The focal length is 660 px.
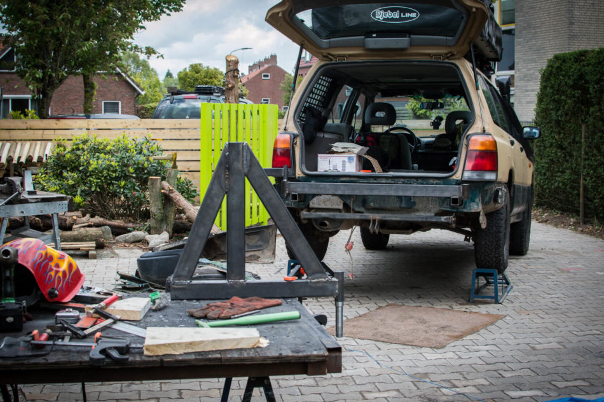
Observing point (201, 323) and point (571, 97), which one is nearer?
point (201, 323)

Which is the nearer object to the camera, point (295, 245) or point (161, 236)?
point (295, 245)

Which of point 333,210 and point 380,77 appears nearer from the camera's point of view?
point 333,210

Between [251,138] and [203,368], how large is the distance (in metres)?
8.11

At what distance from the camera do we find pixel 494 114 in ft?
22.3

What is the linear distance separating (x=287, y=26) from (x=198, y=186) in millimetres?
7008

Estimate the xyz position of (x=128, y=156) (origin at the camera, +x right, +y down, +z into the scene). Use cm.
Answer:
(-270, -69, 1020)

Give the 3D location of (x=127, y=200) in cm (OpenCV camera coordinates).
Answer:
(-270, 0, 1016)

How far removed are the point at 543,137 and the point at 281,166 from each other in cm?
867

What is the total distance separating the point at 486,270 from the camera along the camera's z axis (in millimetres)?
6487

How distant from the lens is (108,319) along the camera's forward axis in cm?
290

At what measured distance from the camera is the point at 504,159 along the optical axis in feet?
21.1

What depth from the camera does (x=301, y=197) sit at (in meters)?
6.41

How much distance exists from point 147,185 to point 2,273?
7571 millimetres

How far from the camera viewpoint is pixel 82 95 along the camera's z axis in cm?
4383

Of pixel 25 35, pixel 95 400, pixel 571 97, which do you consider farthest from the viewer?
pixel 25 35

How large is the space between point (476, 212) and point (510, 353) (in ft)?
5.01

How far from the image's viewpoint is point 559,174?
1275cm

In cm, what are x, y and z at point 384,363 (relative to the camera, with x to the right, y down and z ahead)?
(60, 117, 475)

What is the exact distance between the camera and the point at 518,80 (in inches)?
1013

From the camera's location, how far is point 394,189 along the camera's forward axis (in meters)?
6.03

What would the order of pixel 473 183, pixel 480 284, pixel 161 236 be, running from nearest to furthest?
pixel 473 183 → pixel 480 284 → pixel 161 236

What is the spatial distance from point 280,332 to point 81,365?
31.9 inches
